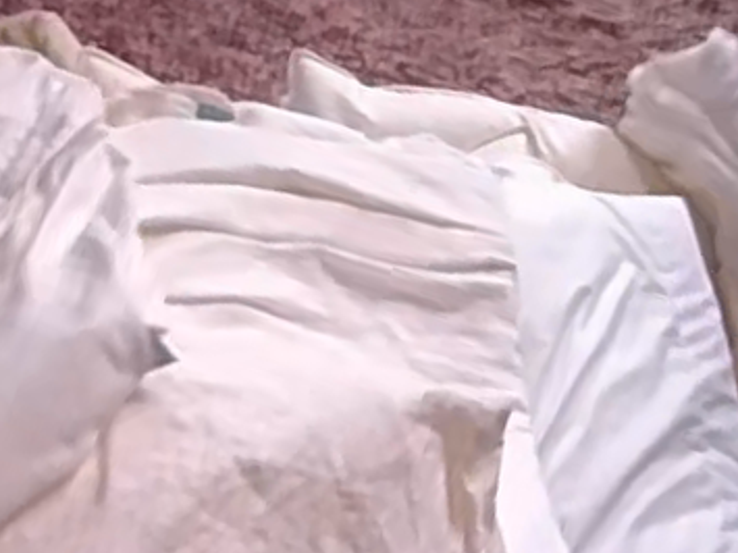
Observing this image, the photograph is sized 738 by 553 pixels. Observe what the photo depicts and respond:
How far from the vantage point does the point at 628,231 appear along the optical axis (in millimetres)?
974

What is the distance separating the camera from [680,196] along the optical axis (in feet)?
3.402

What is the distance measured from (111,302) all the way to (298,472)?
0.116 meters

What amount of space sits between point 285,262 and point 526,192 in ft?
0.729

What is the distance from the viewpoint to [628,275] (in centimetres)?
93.9

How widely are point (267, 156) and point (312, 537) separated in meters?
0.274

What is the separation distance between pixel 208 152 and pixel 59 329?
21.5cm

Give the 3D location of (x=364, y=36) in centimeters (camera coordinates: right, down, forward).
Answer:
(-0.4, -23.5, 126.3)

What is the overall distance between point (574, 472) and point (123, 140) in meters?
0.354

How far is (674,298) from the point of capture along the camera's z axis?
95.4 centimetres

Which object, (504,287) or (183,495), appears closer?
(183,495)

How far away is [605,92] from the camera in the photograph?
4.095 feet

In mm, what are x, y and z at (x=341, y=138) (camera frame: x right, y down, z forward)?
(-17, -92, 858)

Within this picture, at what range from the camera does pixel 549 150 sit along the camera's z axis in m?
1.093

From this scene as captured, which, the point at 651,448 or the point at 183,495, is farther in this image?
the point at 651,448

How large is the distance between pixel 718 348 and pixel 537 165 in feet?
0.677

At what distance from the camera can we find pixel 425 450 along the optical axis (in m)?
0.661

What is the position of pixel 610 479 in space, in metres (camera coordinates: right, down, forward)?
(0.158, 0.132, 0.850)

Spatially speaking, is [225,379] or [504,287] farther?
[504,287]

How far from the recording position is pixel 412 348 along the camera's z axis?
81.1cm

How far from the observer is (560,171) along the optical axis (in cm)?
104.6
